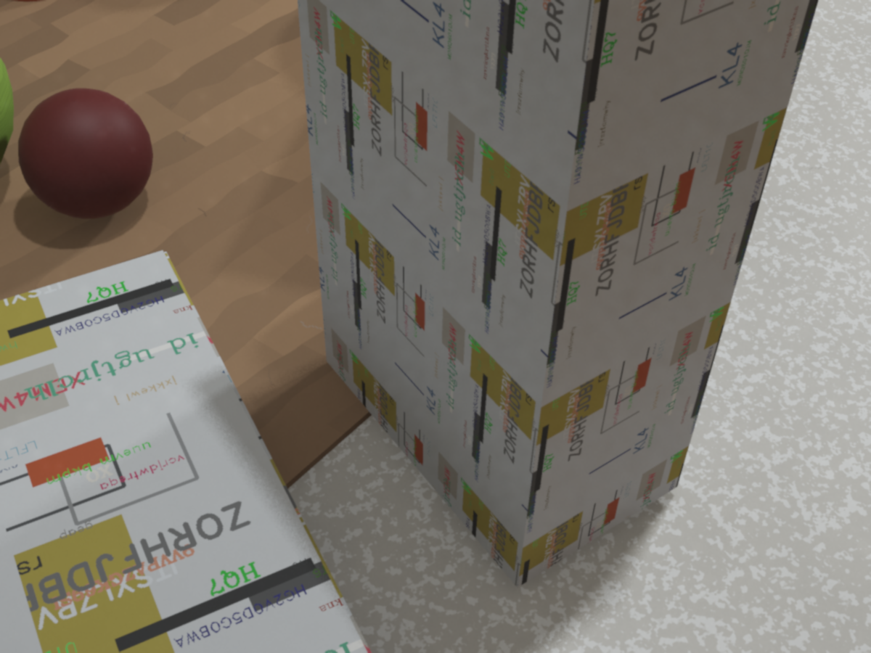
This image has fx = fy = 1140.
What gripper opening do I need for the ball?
0.043 m.
